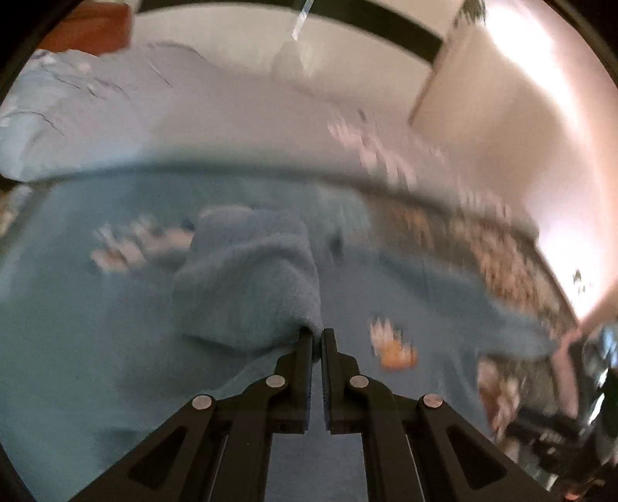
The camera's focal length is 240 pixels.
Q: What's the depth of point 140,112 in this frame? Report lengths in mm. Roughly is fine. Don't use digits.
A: two hundred ninety-nine millimetres
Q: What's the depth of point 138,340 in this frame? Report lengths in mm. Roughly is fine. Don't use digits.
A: one hundred forty-five millimetres
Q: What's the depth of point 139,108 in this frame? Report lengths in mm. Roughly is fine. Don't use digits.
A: three hundred eleven millimetres
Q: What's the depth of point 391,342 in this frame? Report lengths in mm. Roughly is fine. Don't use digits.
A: two hundred six millimetres
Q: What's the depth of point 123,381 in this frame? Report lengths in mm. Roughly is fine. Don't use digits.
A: one hundred twenty millimetres
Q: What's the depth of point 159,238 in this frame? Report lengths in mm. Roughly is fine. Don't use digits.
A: two hundred fourteen millimetres
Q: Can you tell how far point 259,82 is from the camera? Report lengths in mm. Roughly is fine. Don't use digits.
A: seven hundred ninety-two millimetres
